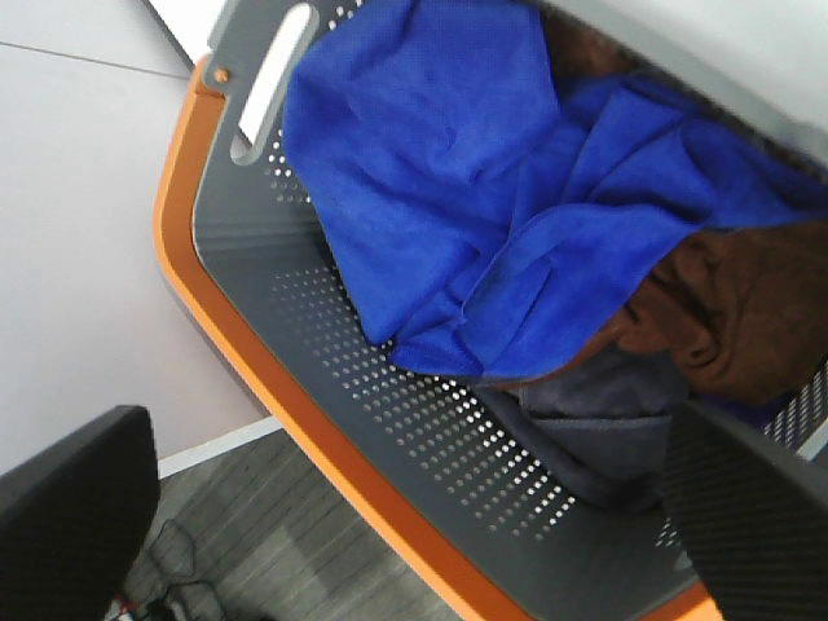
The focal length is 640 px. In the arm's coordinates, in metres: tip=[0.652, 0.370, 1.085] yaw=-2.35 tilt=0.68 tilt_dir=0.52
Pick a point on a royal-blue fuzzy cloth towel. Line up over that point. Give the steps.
Royal-blue fuzzy cloth towel: at (496, 210)
Spot straight below the gripper: (738, 259)
Offset right in the image ~ -0.141 m
Offset up in the image ~ 0.021 m
Image right, in the arm's axes = (cos(yaw), sin(yaw)) = (cos(-2.35), sin(-2.35)) = (-0.703, -0.711)
Image up, in the arm's axes = (-sin(yaw), cos(yaw)) = (0.711, -0.703)
Move = offset right * image right + offset up * image up = -0.141 * (-0.703, -0.711) + 0.021 * (0.711, -0.703) = (0.114, 0.085) m
New position = tip + move = (0.652, 0.370) + (0.114, 0.085) = (0.766, 0.455) m
Distance to move = sqrt(0.114**2 + 0.085**2) = 0.142 m
Lined up before moving (within 0.02 m)? 0.142 >= 0.02, so no
